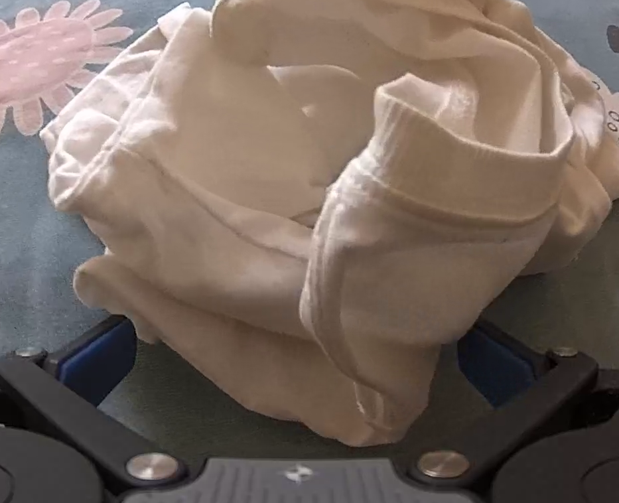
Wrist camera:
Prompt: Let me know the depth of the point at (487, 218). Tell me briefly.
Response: Seen from the camera, the point at (487, 218) lies at a depth of 10 cm.

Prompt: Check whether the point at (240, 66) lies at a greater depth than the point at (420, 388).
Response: yep

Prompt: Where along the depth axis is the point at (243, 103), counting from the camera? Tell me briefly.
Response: The camera is separated from the point at (243, 103) by 16 cm.

